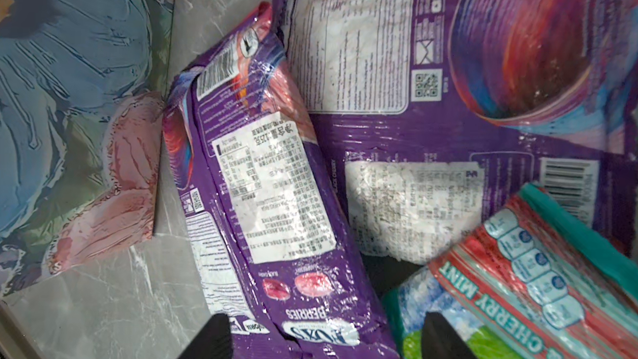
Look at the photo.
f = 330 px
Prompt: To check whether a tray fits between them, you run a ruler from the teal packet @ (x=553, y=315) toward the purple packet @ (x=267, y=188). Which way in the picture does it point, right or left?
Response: left

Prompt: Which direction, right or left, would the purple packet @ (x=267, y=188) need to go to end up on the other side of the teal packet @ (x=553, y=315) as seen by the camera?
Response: right

